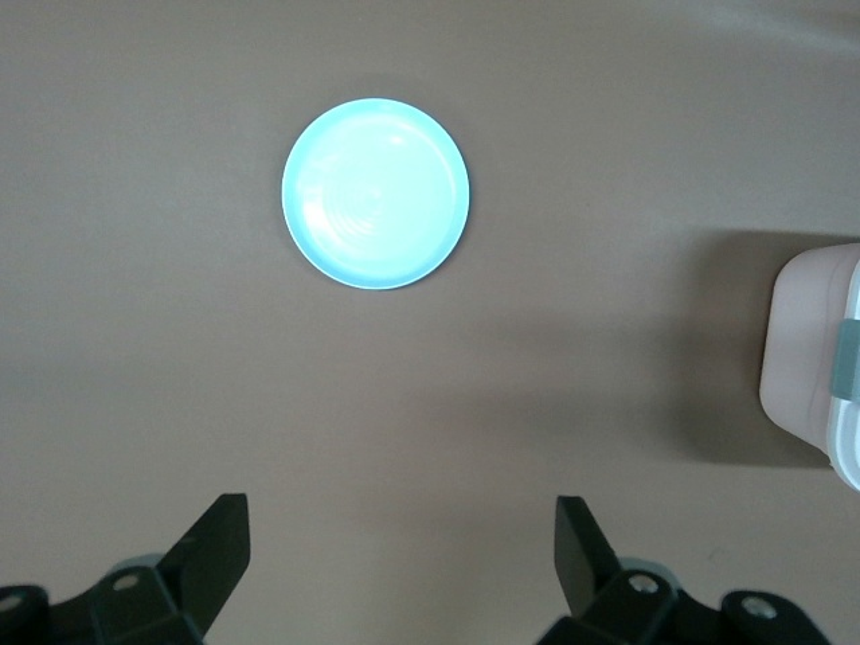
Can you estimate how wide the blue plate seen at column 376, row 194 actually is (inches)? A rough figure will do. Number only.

7

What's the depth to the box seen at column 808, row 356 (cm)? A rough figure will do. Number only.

48

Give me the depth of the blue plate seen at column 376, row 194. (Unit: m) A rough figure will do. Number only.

0.53

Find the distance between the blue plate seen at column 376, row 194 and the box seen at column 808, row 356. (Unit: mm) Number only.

439

